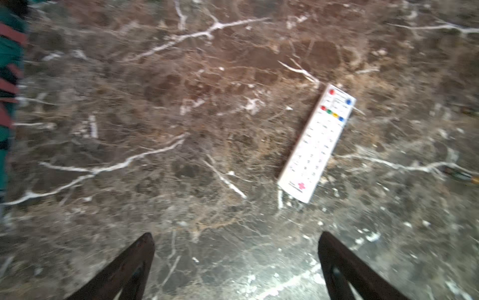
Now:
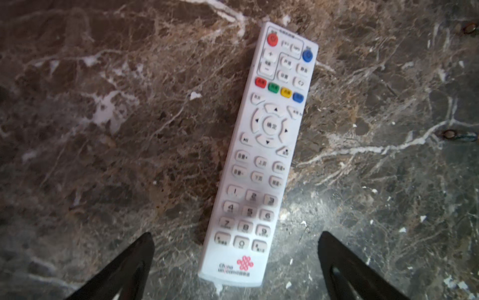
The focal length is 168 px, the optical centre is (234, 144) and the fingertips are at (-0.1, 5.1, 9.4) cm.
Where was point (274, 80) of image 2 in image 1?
[330, 108]
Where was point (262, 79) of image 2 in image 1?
[324, 106]
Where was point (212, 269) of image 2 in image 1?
[285, 182]
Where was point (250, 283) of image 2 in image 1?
[302, 198]
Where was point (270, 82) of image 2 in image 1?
[327, 108]
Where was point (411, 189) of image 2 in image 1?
[416, 198]
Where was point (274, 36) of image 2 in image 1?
[332, 90]
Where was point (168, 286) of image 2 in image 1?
[256, 192]
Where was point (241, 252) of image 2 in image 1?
[301, 179]
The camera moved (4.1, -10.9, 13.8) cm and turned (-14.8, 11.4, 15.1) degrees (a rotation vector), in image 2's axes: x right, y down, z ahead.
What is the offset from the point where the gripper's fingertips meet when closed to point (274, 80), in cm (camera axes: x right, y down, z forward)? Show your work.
Same point in image 1: (330, 108)
Lens distortion: small
Corrected for the turn = (330, 108) rotated by (14.8, -11.4, -15.1) degrees = (279, 44)
Disparity in y = 44 − 80 = -36 px
Pixels from centre = 44 − 144 = -100 px
Depth = (focal length × move down − pixels from centre × move ahead) ÷ disparity = (168 × (-10.9) − (-100) × 13.8) ÷ (-36) = (-1831.2 − (-1380)) ÷ (-36) = -451.2 ÷ (-36) = 12.5 cm
Right of the camera ≈ 3.0 cm
Down from the camera ≈ -4.5 cm
From the fingertips = (right, down, depth) − fingertips = (3.0, -4.5, 12.5) − (-0.1, 5.1, 9.4) = (3.1, -9.6, 3.1) cm
Between the fingers? no
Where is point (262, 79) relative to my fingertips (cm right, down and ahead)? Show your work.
Same point in image 1: (324, 106)
Lens distortion: small, but non-square pixels can throw off triangulation
Estimated depth ≈ 12.6 cm
Right of the camera ≈ 2.1 cm
Down from the camera ≈ -4.6 cm
From the fingertips = (right, down, depth) − fingertips = (2.1, -4.6, 12.6) − (-0.1, 5.1, 9.4) = (2.2, -9.7, 3.2) cm
Between the fingers? no
